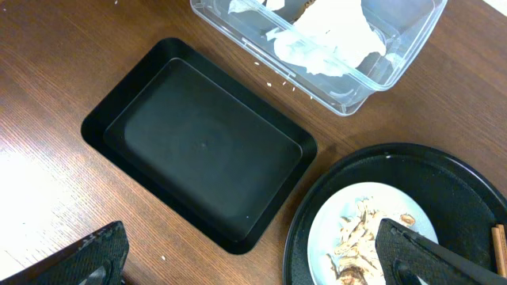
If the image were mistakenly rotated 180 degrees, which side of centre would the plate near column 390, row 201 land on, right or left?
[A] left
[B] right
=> [A]
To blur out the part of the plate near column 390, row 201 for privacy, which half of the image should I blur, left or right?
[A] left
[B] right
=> [B]
